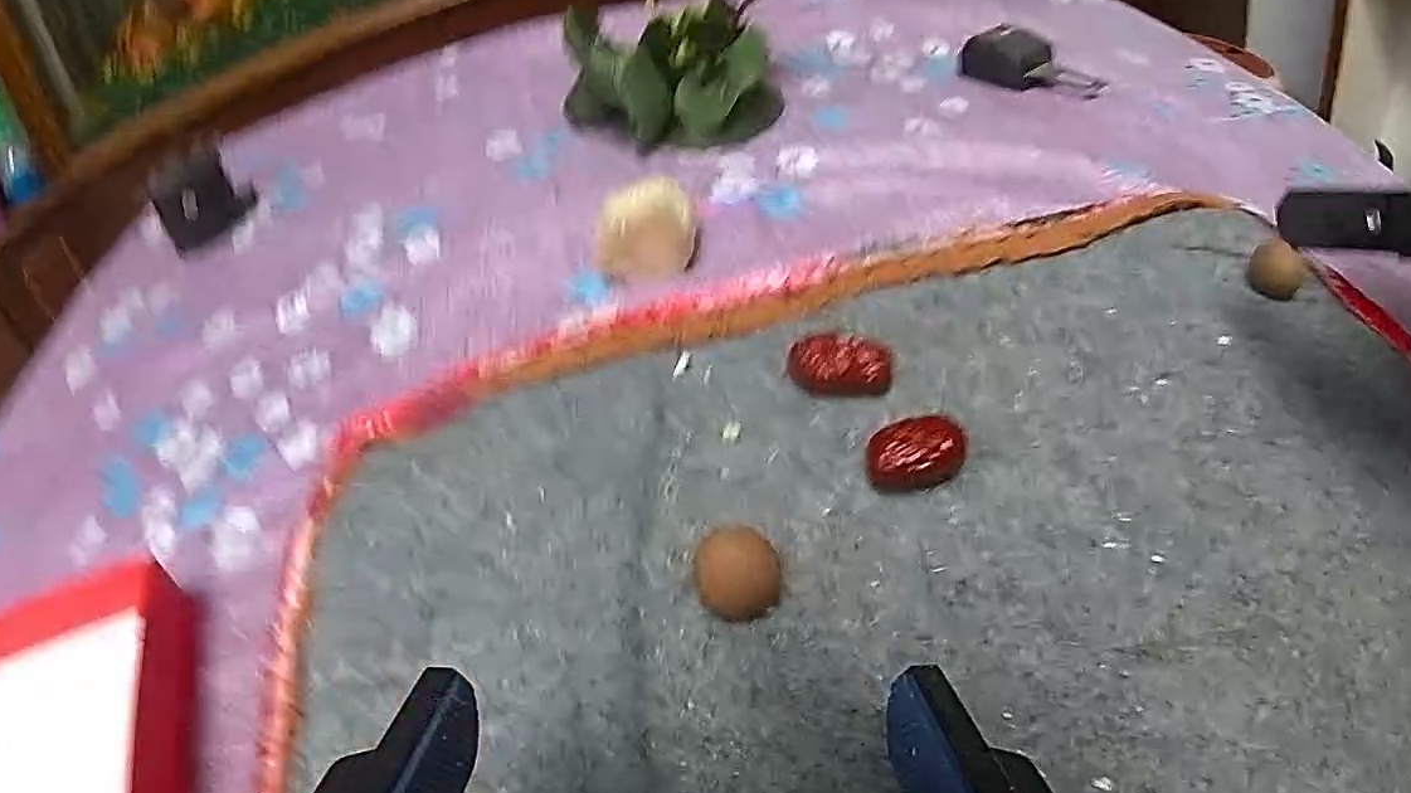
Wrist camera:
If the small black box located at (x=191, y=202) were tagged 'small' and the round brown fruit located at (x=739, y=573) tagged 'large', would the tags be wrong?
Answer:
yes
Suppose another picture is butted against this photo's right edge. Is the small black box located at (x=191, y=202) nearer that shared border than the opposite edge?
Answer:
no
